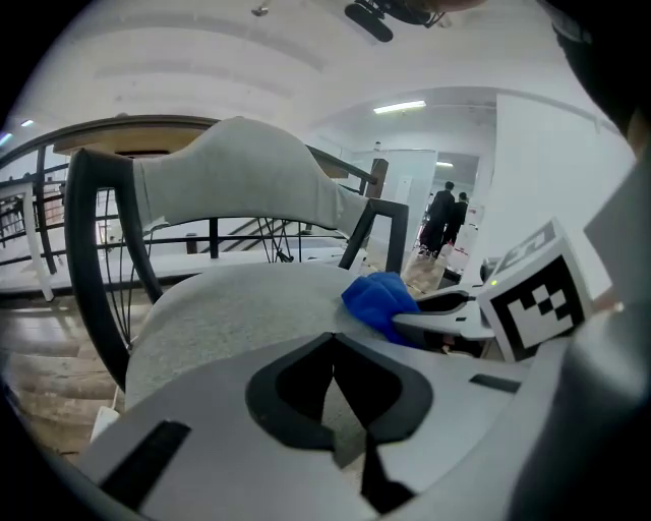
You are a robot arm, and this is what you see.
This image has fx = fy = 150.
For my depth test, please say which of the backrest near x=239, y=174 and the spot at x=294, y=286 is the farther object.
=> The backrest near x=239, y=174 is farther.
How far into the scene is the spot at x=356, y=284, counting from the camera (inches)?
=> I'd estimate 8.4 in.
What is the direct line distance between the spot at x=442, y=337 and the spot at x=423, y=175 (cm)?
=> About 391.0 cm.
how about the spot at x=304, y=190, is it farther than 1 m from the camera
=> No
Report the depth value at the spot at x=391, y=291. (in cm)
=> Its depth is about 19.5 cm.
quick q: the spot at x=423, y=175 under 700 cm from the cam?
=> Yes
